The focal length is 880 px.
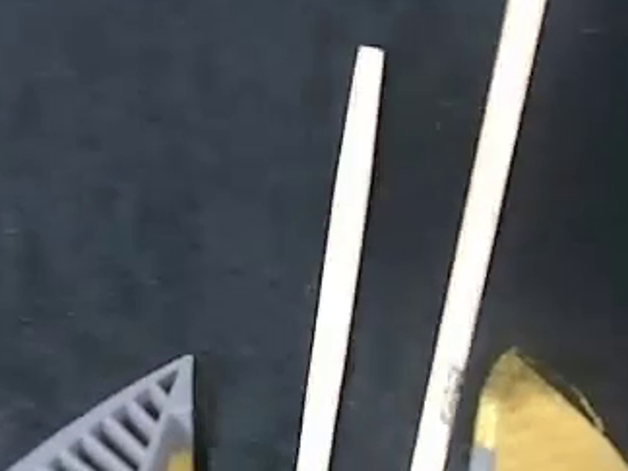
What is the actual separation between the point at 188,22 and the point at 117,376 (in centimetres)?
6.5

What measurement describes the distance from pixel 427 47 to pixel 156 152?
4.9cm

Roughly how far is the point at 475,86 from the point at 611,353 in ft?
0.173

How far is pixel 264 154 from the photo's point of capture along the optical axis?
152mm

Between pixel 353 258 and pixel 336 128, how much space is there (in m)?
0.023

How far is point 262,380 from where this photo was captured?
15.9cm

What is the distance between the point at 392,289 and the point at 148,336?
45 millimetres

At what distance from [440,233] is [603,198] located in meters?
0.027

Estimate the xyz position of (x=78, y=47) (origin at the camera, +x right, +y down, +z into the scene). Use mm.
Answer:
(-40, -32, 148)

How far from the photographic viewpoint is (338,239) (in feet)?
0.499

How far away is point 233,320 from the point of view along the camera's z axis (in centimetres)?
15.7

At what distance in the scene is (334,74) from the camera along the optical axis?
0.489 ft

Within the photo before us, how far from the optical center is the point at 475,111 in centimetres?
15.0

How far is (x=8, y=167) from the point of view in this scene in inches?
5.99

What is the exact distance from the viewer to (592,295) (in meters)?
0.156

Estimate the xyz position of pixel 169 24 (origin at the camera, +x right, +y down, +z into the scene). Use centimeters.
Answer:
(-2.4, -3.6, 14.7)

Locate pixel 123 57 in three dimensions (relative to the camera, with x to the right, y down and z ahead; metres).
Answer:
(-0.033, -0.030, 0.148)

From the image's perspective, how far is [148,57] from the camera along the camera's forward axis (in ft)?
0.487
